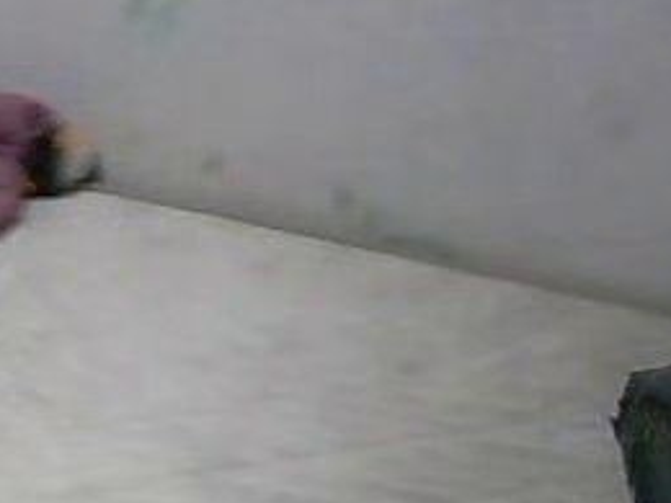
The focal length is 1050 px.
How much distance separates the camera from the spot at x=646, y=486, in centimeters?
roughly 10.3 cm
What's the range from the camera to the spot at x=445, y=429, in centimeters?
roughly 93.7 cm
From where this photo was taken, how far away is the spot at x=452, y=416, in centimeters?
roughly 95.9 cm
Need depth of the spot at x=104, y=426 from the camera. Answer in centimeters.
roughly 84.9 cm
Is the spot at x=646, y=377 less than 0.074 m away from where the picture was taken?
no
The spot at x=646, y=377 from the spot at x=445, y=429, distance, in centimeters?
roughly 84.7 cm
